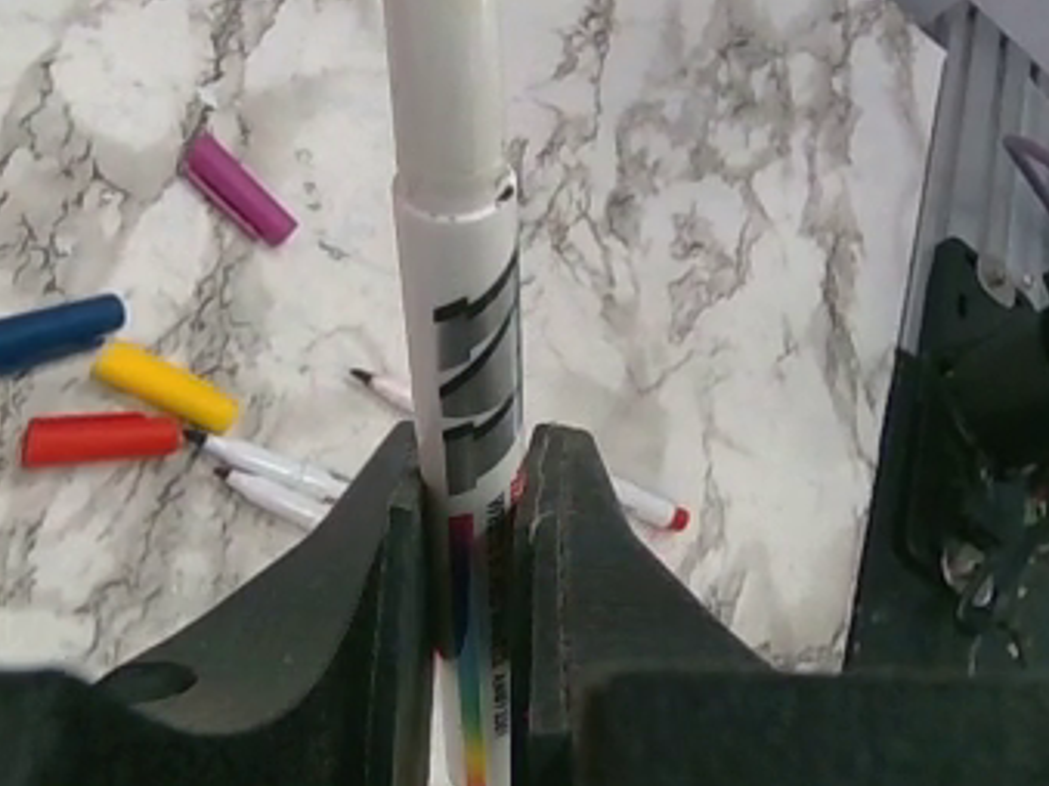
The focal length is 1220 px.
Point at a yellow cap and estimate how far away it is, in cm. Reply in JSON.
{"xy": [125, 366], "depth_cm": 33.6}
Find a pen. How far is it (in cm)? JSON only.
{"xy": [456, 202], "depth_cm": 9.7}
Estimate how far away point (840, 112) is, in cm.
63.0
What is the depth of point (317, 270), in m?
0.399
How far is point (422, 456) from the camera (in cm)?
11.6
